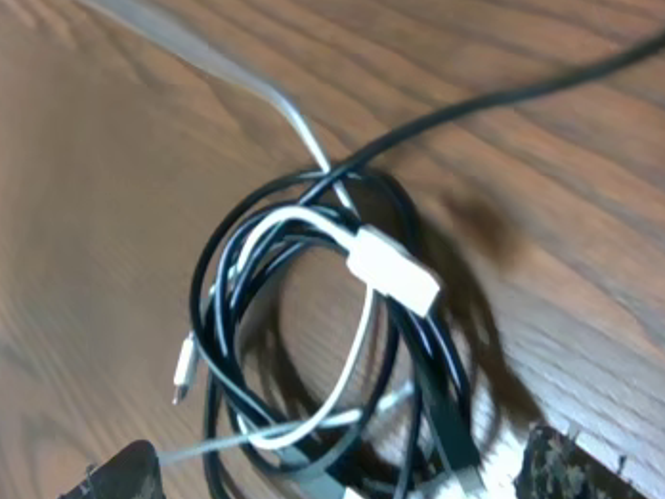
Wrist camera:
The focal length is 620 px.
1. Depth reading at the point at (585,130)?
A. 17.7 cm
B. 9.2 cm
A
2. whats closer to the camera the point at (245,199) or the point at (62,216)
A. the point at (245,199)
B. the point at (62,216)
A
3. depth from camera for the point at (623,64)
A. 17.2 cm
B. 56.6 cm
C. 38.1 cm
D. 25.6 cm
A
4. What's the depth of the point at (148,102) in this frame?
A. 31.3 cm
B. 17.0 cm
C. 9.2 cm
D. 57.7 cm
A
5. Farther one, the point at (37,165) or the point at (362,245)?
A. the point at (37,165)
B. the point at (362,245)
A
